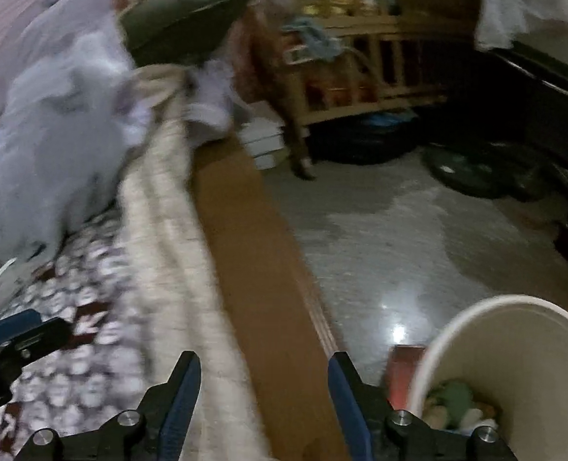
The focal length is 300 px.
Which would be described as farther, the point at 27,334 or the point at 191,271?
the point at 191,271

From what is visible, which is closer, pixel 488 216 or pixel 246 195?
pixel 246 195

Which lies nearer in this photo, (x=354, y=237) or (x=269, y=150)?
(x=354, y=237)

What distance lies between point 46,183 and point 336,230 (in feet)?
2.396

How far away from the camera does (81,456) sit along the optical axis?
0.159 feet

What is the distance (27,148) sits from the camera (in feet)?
0.799

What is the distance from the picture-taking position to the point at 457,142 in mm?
1010

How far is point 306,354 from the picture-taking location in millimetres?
164

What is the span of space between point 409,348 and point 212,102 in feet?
1.589

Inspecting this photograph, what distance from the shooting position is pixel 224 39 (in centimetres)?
38.7

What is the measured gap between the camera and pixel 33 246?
0.312 meters

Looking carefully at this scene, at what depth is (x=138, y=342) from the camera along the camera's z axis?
0.154 m

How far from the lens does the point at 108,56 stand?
0.774 feet

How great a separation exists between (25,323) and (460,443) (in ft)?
0.842

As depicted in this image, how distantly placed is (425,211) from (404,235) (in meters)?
0.134

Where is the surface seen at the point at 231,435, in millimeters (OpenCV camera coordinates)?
(-23, 92, 114)

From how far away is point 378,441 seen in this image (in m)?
0.064

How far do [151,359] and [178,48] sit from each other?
373 millimetres

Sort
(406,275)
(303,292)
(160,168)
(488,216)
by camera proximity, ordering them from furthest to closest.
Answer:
(488,216) → (406,275) → (160,168) → (303,292)

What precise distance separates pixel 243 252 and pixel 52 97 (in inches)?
10.43

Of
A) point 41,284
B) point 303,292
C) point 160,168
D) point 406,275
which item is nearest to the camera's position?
point 303,292

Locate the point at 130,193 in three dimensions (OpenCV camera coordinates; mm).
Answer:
(-138, -38, 251)

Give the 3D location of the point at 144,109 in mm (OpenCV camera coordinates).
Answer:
(-147, -138, 289)
